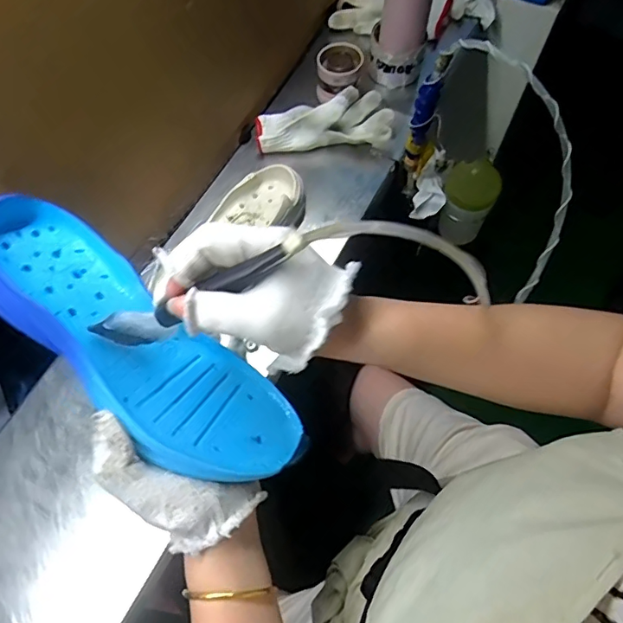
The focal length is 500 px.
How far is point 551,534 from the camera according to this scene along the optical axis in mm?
229

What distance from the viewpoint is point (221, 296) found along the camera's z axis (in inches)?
11.38

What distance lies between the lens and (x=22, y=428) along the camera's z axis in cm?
55.3

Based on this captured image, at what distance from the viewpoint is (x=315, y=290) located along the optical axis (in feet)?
0.961

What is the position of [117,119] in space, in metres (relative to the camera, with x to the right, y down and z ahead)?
(-0.217, -0.214, 0.551)

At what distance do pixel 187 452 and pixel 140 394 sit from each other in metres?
0.052

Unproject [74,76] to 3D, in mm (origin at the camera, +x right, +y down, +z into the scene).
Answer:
(-242, -240, 502)

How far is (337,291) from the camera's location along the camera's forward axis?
11.54 inches

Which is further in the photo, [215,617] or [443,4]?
[443,4]

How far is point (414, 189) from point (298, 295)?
523mm

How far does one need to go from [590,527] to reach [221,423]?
230mm

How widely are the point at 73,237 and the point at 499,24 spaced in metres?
0.832

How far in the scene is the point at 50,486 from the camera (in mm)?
520

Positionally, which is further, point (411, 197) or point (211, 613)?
point (411, 197)

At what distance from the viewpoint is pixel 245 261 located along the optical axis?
0.966 feet

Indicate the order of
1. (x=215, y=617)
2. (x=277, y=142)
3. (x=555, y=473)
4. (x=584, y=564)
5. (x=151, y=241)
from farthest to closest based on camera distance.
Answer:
(x=277, y=142)
(x=151, y=241)
(x=215, y=617)
(x=555, y=473)
(x=584, y=564)

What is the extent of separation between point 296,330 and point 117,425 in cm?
13.2

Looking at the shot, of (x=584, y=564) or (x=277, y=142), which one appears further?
(x=277, y=142)

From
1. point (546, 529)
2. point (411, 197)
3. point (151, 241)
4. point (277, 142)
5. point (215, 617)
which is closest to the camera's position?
point (546, 529)

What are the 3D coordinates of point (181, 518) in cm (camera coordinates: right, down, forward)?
(-8.2, 13.0, 31.1)

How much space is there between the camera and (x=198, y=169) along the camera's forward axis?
0.658m

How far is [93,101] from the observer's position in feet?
1.724

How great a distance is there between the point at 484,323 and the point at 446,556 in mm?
146
